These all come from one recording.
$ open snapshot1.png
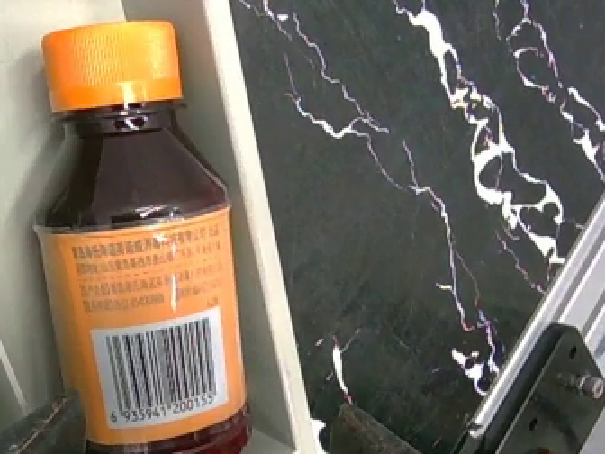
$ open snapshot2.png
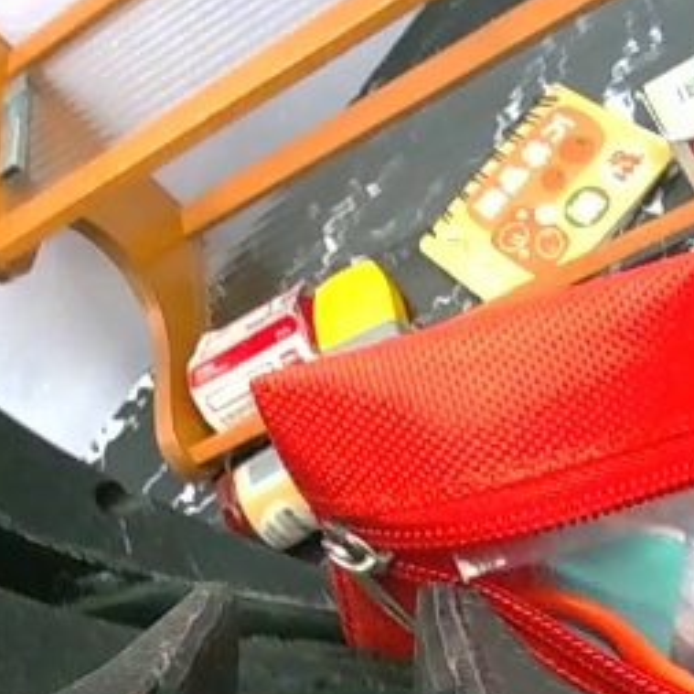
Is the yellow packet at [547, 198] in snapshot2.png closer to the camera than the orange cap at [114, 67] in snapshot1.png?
No
